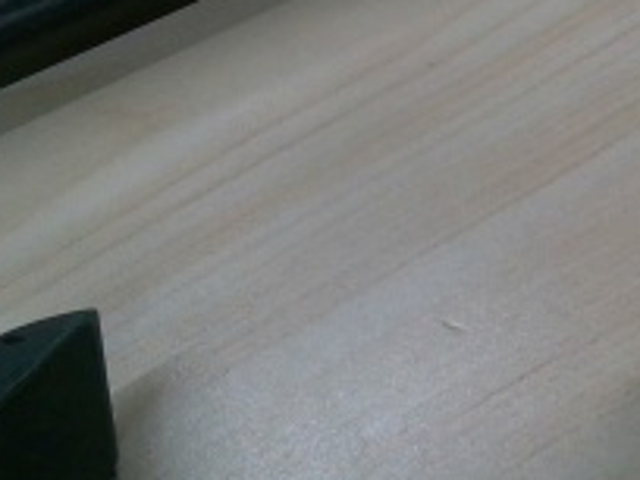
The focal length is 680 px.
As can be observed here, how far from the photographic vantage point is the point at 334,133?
13.2 cm

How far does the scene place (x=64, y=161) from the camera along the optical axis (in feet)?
0.432

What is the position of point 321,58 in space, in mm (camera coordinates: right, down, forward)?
(1, -37, 142)

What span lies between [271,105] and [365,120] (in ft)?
0.062

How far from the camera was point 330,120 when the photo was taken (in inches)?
5.25

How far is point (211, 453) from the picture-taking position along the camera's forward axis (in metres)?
0.102

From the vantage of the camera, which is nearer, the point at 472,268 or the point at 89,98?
the point at 472,268

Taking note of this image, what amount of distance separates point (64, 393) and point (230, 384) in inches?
1.34

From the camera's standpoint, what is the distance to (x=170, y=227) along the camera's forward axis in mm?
123

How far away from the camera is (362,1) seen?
0.149 metres

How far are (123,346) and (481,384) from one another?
0.190 ft

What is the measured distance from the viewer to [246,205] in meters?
0.125

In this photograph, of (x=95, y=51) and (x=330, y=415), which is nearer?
(x=330, y=415)

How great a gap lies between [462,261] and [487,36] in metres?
0.054

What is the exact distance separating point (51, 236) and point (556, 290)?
8.8 cm

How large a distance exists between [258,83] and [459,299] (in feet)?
0.198

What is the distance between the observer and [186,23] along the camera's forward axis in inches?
5.85

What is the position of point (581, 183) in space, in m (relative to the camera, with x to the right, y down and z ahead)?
(0.048, -0.010, 0.123)

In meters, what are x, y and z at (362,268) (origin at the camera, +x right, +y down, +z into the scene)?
(0.007, 0.005, 0.117)

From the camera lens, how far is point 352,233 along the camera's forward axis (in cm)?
12.0
